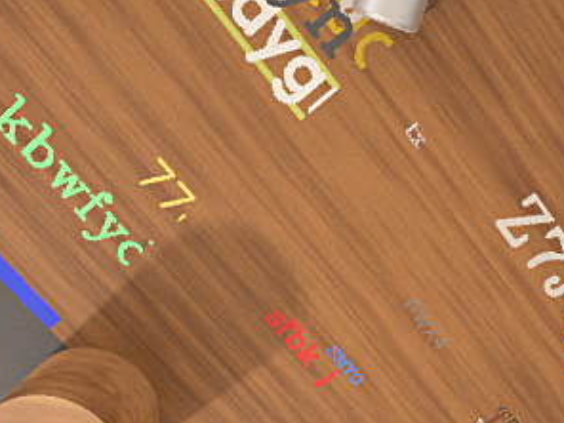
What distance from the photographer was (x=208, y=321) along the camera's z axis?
23.1cm

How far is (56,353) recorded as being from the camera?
24.1cm

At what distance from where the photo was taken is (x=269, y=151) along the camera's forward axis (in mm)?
216

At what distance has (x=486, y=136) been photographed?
0.207 meters

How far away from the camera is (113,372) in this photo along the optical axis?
227mm

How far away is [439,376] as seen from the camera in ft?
0.739

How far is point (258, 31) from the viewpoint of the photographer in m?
0.209

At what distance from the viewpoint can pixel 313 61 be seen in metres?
0.209

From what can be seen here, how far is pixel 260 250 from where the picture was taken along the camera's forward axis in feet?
0.733
